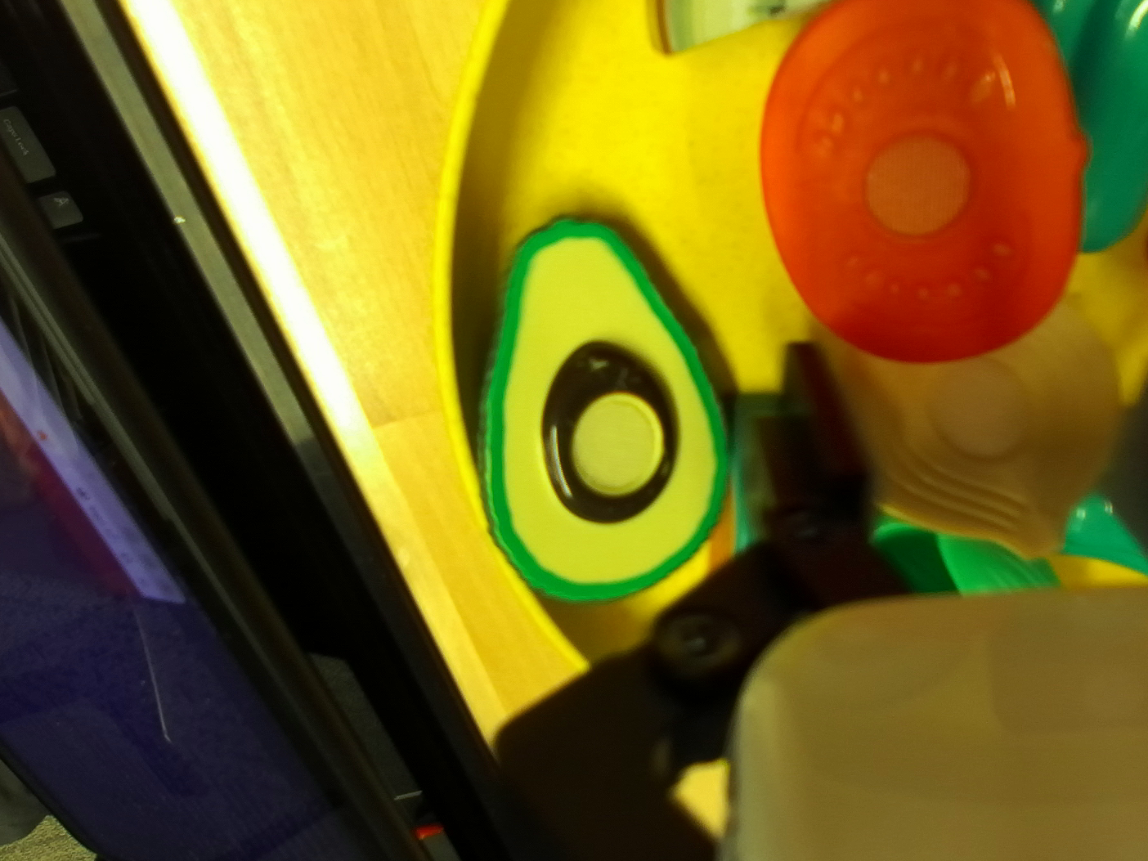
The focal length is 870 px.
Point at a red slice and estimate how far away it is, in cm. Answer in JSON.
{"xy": [922, 141], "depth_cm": 12.7}
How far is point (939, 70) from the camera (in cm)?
12.1
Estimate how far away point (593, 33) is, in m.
0.142
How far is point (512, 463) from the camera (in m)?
0.149
